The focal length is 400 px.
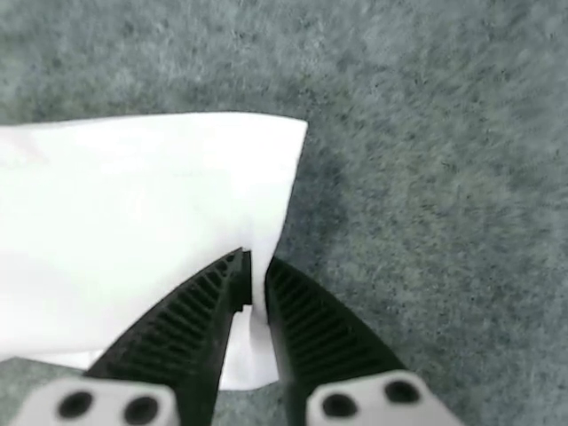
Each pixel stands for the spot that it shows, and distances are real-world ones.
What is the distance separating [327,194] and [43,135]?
0.094 m

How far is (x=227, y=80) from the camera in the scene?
135mm

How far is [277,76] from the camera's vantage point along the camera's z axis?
137 mm

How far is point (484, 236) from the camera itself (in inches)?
6.01

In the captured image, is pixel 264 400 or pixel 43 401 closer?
pixel 43 401

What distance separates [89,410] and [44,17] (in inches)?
4.62

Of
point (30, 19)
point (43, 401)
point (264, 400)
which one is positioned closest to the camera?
point (43, 401)

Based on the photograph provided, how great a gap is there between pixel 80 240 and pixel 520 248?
0.158 meters

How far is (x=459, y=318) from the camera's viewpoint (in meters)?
0.155

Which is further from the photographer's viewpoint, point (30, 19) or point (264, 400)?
point (264, 400)

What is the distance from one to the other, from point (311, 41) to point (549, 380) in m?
0.162

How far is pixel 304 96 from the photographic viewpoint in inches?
5.46

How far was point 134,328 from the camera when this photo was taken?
95mm

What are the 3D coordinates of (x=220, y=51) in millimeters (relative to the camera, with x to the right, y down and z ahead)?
(-19, -52, 134)

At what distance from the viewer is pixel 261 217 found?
5.24 inches

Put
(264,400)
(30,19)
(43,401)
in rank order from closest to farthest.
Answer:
(43,401) → (30,19) → (264,400)

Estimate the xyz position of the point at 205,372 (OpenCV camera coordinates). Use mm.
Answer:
(-16, 36, 88)

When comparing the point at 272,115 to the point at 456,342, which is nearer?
the point at 272,115

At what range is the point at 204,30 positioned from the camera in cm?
13.3

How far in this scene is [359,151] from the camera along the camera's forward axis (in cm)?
14.3

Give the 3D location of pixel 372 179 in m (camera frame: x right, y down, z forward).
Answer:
(0.034, -0.010, 0.145)

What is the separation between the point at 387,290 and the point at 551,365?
0.254ft
